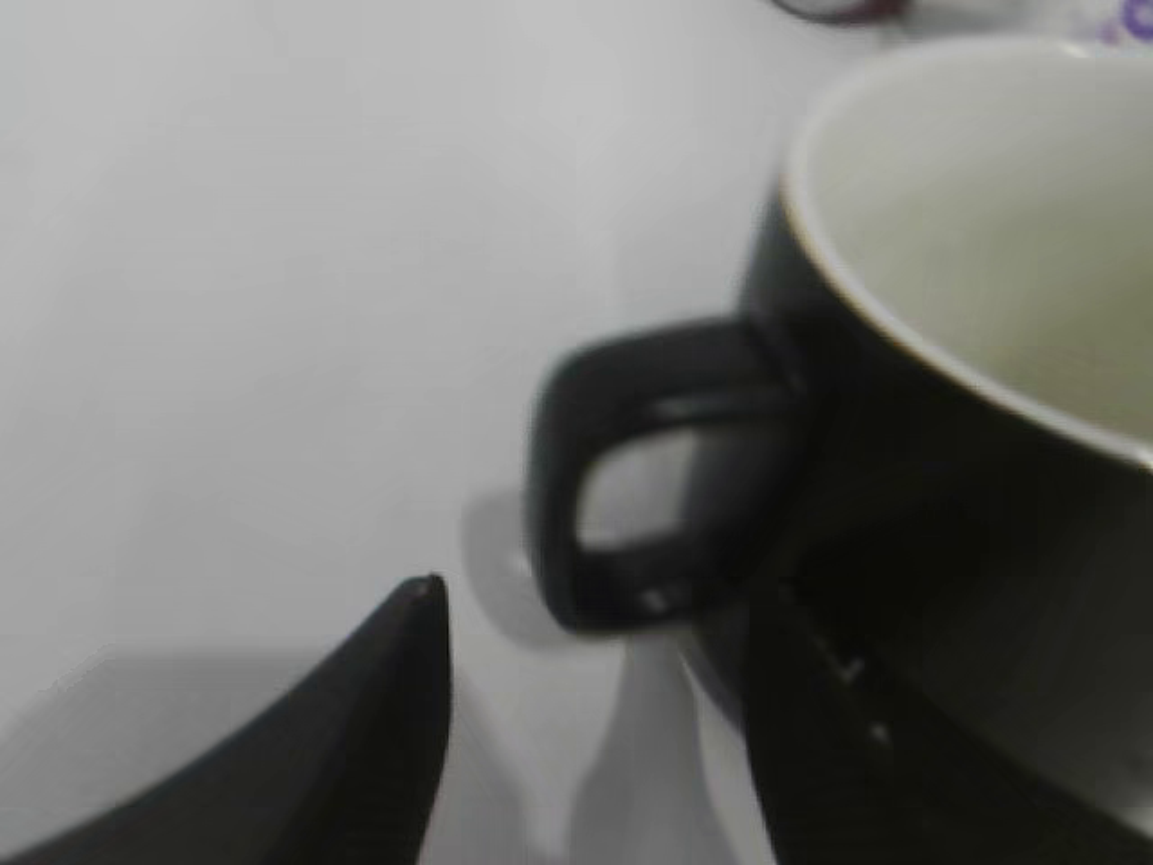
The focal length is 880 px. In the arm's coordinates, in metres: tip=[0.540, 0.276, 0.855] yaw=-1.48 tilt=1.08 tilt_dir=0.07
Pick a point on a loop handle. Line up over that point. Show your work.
Loop handle: at (624, 478)
Going straight down, the gripper lands at: (587, 734)
Gap right in the image ≈ 0.008 m
Gap up in the image ≈ 0.051 m
Image right, in the arm's axes = (cos(yaw), sin(yaw)) = (cos(-1.48), sin(-1.48)) = (0.091, -0.996)
Image up, in the arm's axes = (-sin(yaw), cos(yaw)) = (0.996, 0.091)
Move = gap right × image right + gap up × image up = 0.008 × (0.091, -0.996) + 0.051 × (0.996, 0.091) = (0.052, -0.003) m
Goal = tip + move = (0.540, 0.276) + (0.052, -0.003) = (0.592, 0.273) m
Distance to move = √(0.052² + (-0.003)²) = 0.052 m
Lined up before moving (within 0.02 m)? 0.052 ≥ 0.02, so no
